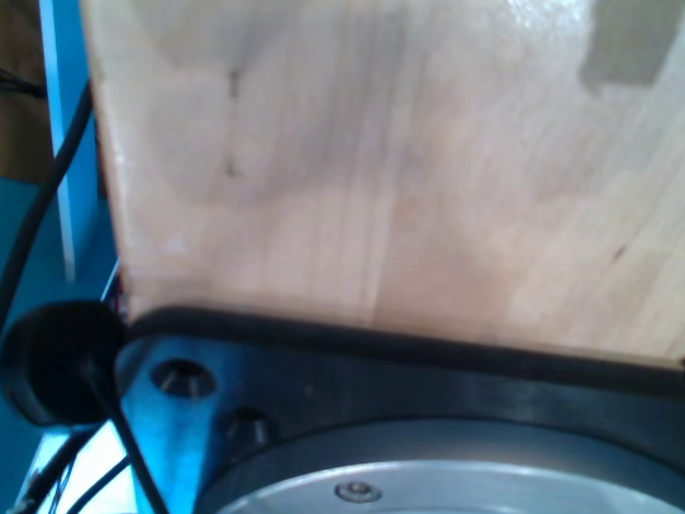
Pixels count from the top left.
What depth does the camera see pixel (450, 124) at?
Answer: About 4.2 inches.
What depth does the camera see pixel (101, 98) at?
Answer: About 4.2 inches.
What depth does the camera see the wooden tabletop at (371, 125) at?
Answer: About 4.2 inches.
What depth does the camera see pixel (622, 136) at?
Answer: About 4.2 inches.
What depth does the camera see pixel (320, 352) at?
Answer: About 5.3 inches.
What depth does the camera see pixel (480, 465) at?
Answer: About 5.2 inches.
